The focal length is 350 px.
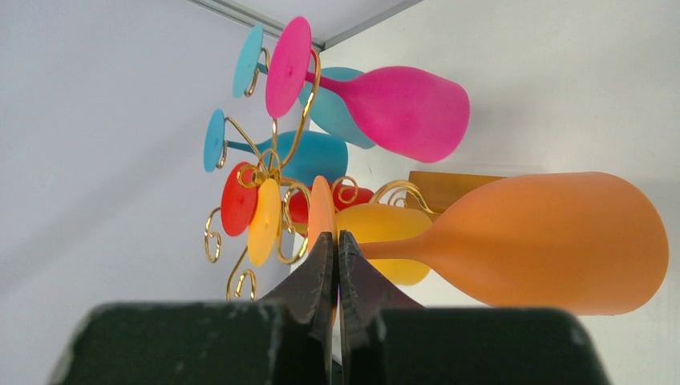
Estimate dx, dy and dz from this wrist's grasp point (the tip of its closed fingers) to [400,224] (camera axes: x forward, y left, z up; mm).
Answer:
(162, -55, -9)

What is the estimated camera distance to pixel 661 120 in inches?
13.54

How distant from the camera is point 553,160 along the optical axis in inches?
16.55

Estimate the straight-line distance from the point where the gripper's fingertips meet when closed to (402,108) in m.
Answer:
0.176

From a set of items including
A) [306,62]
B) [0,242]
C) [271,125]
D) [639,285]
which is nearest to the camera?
[639,285]

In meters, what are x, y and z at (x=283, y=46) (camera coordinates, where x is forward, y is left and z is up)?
(0.271, 0.045, 0.118)

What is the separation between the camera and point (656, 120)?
13.69 inches

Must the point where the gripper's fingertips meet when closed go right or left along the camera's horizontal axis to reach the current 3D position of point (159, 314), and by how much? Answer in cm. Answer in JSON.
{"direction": "left", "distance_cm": 1.6}

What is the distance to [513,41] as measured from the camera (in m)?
0.478

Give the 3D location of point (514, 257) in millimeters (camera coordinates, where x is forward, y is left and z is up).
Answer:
(144, -73, -26)

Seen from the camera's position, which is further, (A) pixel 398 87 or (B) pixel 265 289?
(B) pixel 265 289

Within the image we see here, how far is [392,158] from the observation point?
64.1 cm

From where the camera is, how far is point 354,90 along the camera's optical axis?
287mm

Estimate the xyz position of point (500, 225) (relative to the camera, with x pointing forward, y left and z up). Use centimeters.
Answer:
(14.8, -6.9, -1.3)

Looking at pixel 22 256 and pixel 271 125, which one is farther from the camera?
pixel 271 125

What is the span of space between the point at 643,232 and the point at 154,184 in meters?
0.781

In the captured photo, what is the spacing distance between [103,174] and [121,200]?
2.40 inches

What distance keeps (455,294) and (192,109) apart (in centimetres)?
64.2

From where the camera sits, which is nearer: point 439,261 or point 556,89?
point 439,261

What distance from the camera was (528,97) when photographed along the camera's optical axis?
1.487 ft

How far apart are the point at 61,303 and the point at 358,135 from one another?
669 millimetres

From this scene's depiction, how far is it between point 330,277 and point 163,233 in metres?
0.752

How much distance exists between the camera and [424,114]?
0.296m

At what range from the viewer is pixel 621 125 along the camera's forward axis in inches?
14.58

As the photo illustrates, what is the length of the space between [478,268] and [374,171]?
20.98 inches

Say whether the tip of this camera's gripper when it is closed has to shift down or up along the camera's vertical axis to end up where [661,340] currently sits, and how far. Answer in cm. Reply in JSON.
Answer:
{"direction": "down", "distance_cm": 12.0}

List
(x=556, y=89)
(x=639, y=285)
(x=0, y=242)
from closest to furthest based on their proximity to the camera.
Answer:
(x=639, y=285)
(x=556, y=89)
(x=0, y=242)
